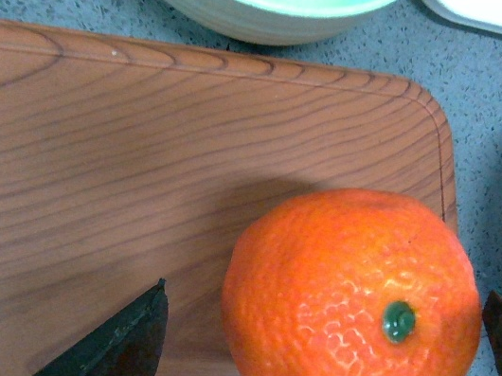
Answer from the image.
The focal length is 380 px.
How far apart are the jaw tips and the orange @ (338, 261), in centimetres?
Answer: About 2 centimeters.
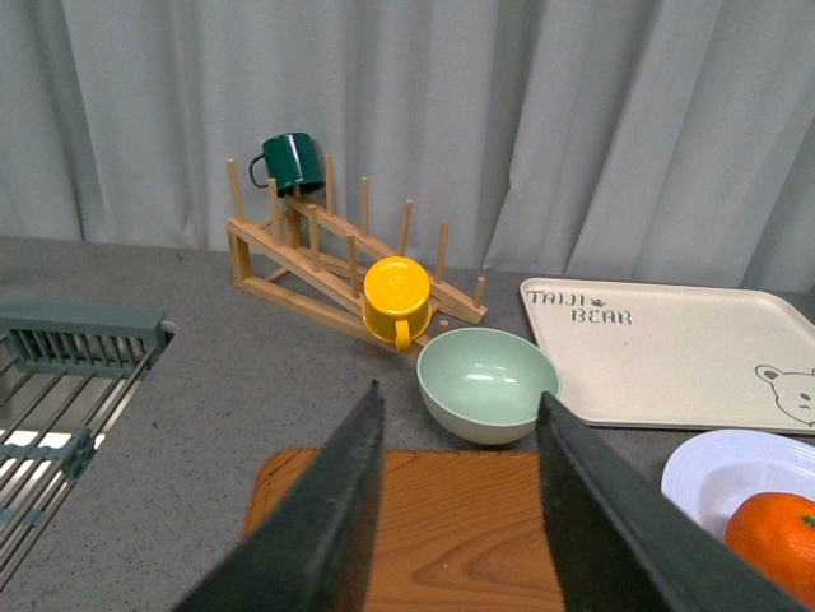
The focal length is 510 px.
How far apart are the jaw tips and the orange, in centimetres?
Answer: About 38 centimeters.
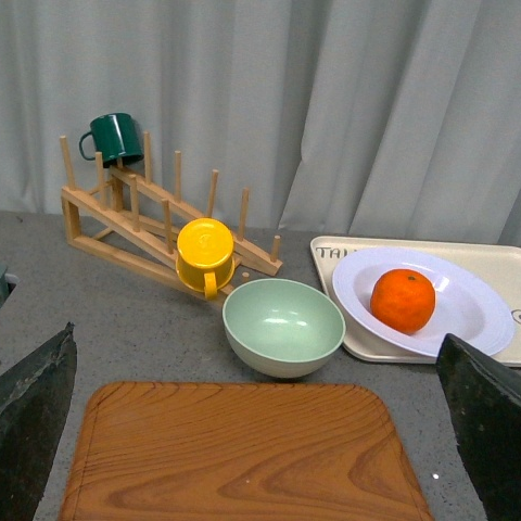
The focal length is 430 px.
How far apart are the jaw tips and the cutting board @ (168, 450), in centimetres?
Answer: About 33 centimeters.
